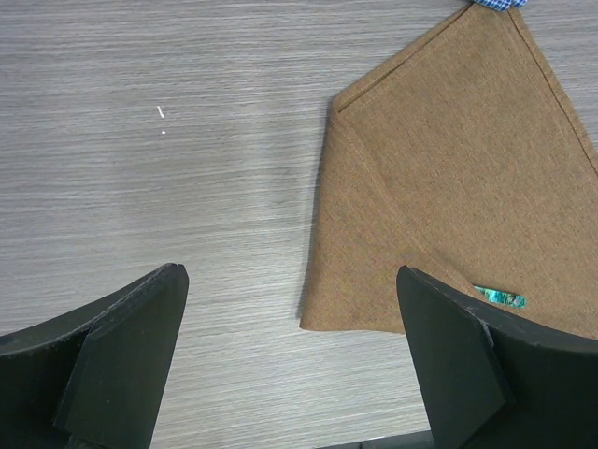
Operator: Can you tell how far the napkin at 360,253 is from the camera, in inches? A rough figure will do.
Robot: Looks like 13 inches.
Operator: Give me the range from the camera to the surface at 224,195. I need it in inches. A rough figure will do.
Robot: I'd estimate 13 inches.
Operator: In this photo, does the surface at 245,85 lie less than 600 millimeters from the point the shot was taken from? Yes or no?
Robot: yes
